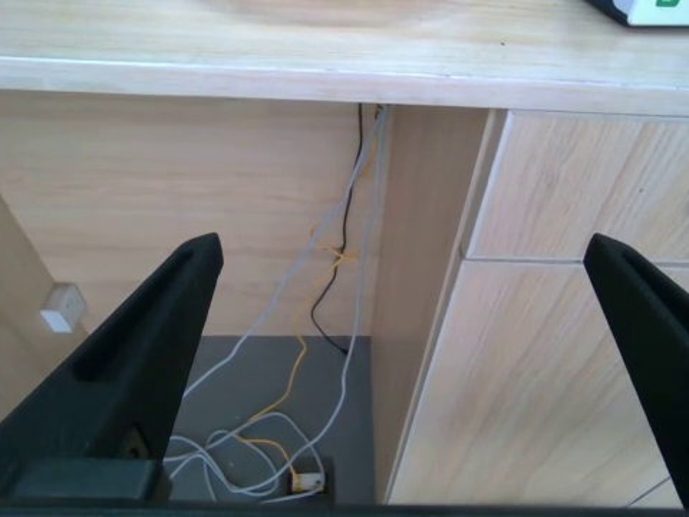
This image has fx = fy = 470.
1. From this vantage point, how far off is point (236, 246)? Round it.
113 centimetres
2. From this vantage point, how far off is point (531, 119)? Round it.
29 centimetres
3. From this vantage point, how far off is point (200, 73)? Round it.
28 centimetres
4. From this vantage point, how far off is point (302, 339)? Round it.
135 centimetres
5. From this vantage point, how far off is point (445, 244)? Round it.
41 centimetres
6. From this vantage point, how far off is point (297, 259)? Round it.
115 centimetres
